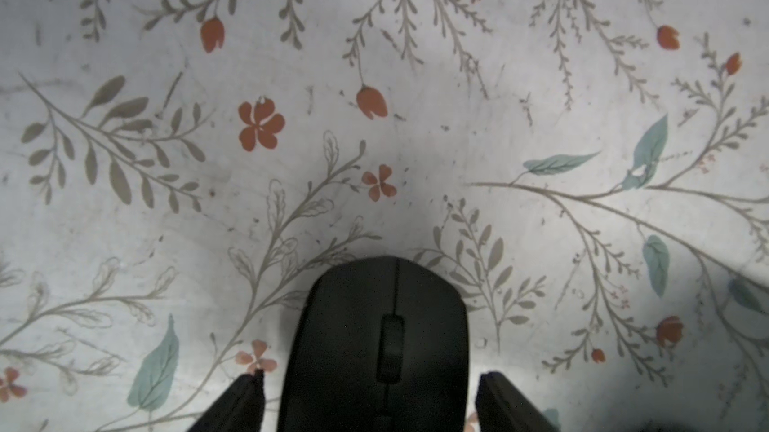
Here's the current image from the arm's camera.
**sideways and vertical correction to aim the gripper at the black mouse at column 375, row 368? Use mm. Reply in plain English.**
Approximately 2mm right and 12mm up.

